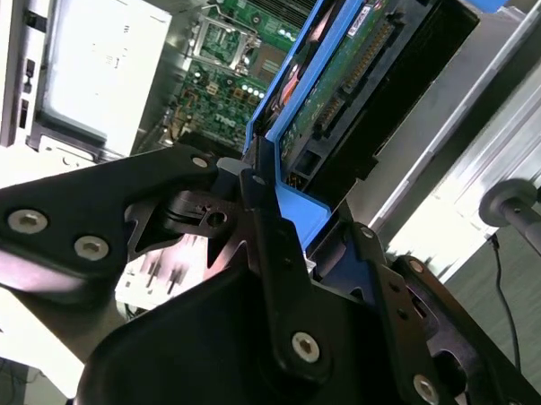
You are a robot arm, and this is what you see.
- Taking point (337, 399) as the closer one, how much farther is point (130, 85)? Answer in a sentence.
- My estimate is 0.218m.
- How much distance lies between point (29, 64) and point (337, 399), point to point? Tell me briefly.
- About 0.313m, straight-line.
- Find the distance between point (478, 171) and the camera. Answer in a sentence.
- Its depth is about 0.505m.
